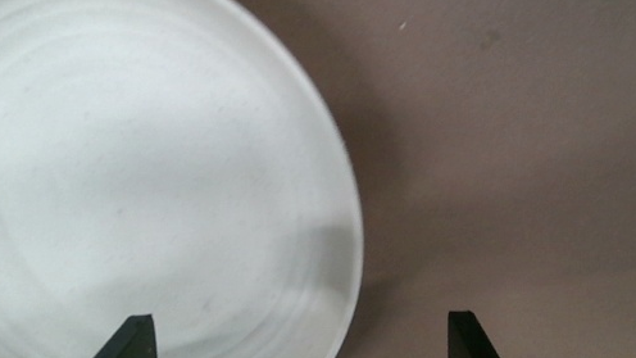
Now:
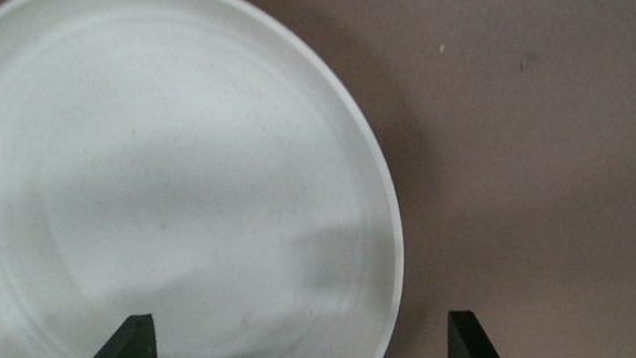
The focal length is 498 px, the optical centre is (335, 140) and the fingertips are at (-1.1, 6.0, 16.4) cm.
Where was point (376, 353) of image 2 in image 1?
[336, 336]
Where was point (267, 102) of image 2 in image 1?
[223, 82]
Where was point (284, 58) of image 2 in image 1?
[238, 36]
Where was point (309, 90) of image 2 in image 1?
[266, 70]
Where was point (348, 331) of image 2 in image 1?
[309, 315]
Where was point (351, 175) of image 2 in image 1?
[311, 157]
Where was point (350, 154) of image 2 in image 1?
[309, 137]
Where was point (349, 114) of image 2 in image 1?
[306, 95]
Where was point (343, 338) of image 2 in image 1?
[305, 321]
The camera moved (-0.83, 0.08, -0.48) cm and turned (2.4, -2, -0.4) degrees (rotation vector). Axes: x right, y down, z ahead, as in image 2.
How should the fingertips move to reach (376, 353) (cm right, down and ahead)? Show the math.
Match in image 1: (336, 336)
Lens distortion: small
With the camera's turn undone = (336, 336) rotated by (-2.4, 2, 0.4) degrees = (352, 361)
Parallax in x = 352 - 376 = -24 px
Pixels from centre = 352 - 335 = 17 px
Depth = (focal length · move right - pixels from centre · move ahead) / parallax = (498 · (-0.83) - 17 · (-0.48)) / (-24) = (-413.34 - (-8.16)) / (-24) = -405.18 / (-24) = 16.9 cm
Right of the camera = (x - centre x) · depth / focal length = (376 - 335) · 16.9 / 498 = 1.4 cm
Down from the camera = (y - centre y) · depth / focal length = (353 - 140) · 16.9 / 498 = 7.2 cm
Offset = (right, down, depth) - fingertips = (1.4, 7.2, 16.9) - (-1.1, 6.0, 16.4) = (2.5, 1.2, 0.5) cm
If I closed now, would that point be between the fingertips? maybe
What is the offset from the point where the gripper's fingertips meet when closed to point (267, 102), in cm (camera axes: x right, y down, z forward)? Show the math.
Match in image 1: (223, 82)
Lens distortion: small
With the camera's turn undone = (223, 82) rotated by (-2.4, 2, 0.4) degrees = (242, 103)
Parallax in x = 242 - 267 = -25 px
Pixels from centre = 242 - 335 = -93 px
Depth = (focal length · move right - pixels from centre · move ahead) / parallax = (498 · (-0.83) - (-93) · (-0.48)) / (-25) = (-413.34 - 44.64) / (-25) = -457.98 / (-25) = 18.3 cm
Right of the camera = (x - centre x) · depth / focal length = (267 - 335) · 18.3 / 498 = -2.5 cm
Down from the camera = (y - centre y) · depth / focal length = (102 - 140) · 18.3 / 498 = -1.4 cm
Offset = (right, down, depth) - fingertips = (-2.5, -1.4, 18.3) - (-1.1, 6.0, 16.4) = (-1.4, -7.4, 1.9) cm
If I closed now, would that point be between the fingertips? no
